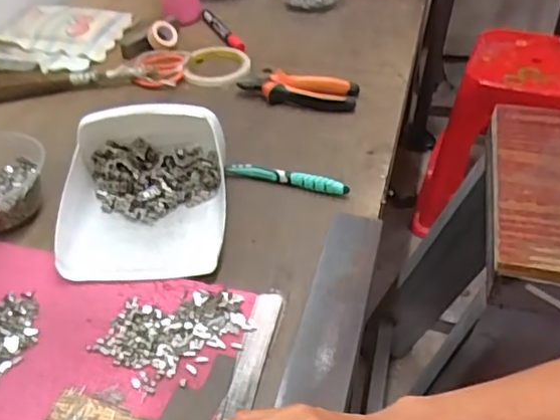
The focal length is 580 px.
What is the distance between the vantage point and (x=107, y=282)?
502mm

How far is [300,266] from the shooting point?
52.5 cm

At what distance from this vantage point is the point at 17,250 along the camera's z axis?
1.759 ft

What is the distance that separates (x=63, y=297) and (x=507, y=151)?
0.530 meters

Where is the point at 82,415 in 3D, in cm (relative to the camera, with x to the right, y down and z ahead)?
(-14.1, 14.7, 41.0)

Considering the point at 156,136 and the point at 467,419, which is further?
the point at 156,136

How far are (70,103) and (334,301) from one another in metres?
0.462

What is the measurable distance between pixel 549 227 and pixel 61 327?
483 millimetres

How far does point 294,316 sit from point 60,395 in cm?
19.0

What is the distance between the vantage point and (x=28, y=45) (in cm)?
83.3

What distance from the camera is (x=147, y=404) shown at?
1.365ft

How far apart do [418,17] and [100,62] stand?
49.2 centimetres

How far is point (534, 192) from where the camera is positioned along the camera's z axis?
64.9 centimetres

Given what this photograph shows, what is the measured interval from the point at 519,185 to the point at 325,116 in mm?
234

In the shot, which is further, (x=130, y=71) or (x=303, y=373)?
(x=130, y=71)

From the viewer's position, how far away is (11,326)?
1.512 feet

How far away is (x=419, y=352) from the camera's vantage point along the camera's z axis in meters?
1.230

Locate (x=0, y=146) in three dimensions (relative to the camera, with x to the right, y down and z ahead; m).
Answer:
(-0.290, -0.066, 0.588)

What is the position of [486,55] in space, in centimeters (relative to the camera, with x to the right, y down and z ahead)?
(47.8, -35.9, 136.0)

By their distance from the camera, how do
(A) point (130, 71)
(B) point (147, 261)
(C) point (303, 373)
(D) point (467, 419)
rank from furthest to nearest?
1. (A) point (130, 71)
2. (B) point (147, 261)
3. (C) point (303, 373)
4. (D) point (467, 419)

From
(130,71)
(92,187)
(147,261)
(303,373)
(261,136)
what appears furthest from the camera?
(130,71)

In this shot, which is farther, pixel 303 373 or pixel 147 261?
pixel 147 261

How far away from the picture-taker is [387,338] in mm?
1139
